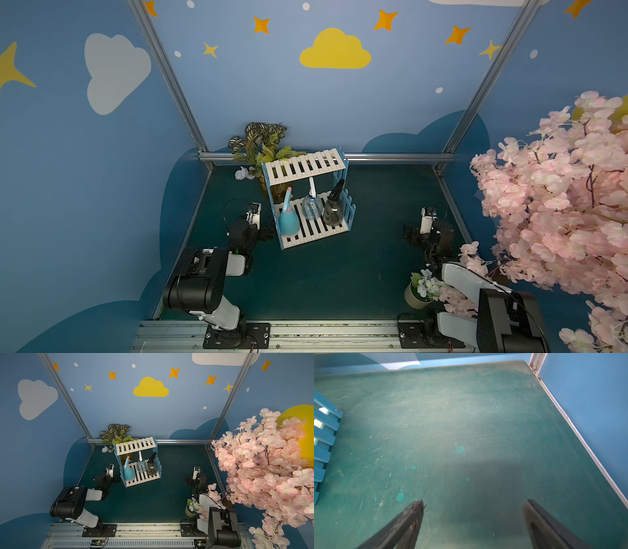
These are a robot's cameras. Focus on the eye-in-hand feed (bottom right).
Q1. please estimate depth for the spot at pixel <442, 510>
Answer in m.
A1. Approximately 0.162m

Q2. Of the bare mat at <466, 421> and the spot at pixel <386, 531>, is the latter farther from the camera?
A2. No

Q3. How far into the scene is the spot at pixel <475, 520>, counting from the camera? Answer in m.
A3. Approximately 0.156m

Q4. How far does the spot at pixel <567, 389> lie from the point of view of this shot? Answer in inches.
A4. Approximately 10.9in

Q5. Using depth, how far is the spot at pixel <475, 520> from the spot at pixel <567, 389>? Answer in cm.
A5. Approximately 35.6cm

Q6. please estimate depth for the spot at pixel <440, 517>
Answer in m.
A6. Approximately 0.158m

